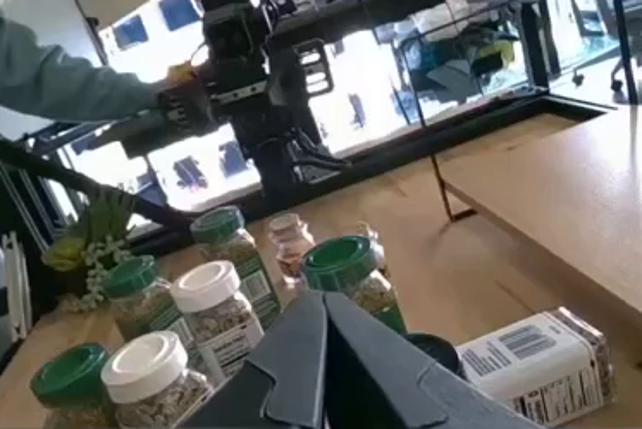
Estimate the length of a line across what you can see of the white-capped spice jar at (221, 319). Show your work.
Real span ≈ 4.2 cm
Edges: (191, 334), (250, 306)
Span in pixels = √((250 − 191)² + (334 − 306)²) = 65 px
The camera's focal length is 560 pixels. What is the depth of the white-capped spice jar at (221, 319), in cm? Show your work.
Depth = focal length × real span ÷ span in pixels = 560 × 4.2 ÷ 65 = 36.2 cm
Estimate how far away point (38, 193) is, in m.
0.76
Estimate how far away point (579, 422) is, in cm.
28.6
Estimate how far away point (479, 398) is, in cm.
6.4
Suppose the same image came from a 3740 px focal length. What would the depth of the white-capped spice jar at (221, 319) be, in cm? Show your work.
Depth = focal length × real span ÷ span in pixels = 3740 × 4.2 ÷ 65 = 241.7 cm
